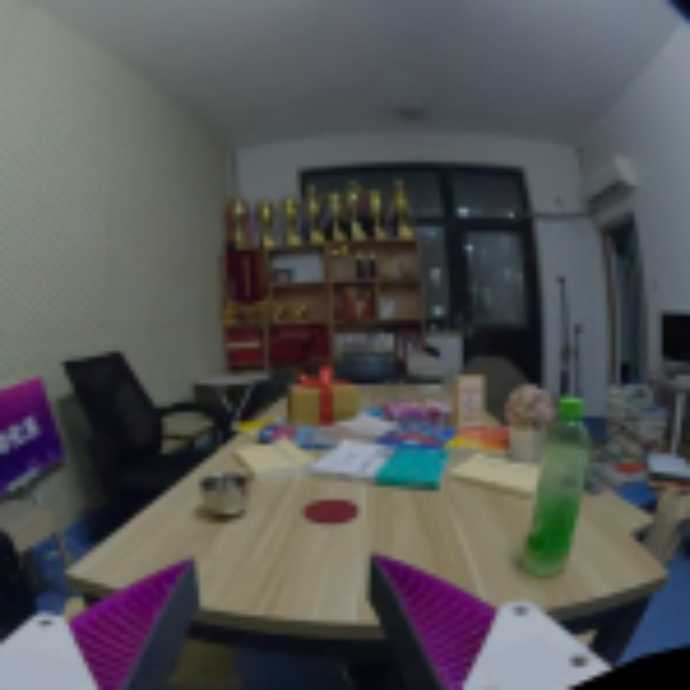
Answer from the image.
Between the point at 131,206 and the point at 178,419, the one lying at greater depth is the point at 178,419.
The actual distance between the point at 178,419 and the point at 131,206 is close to 1.56 metres.
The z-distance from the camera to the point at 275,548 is 0.50 metres.
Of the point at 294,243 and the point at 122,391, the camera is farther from the point at 294,243.
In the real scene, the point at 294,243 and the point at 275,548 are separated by 3.42 metres, point to point.
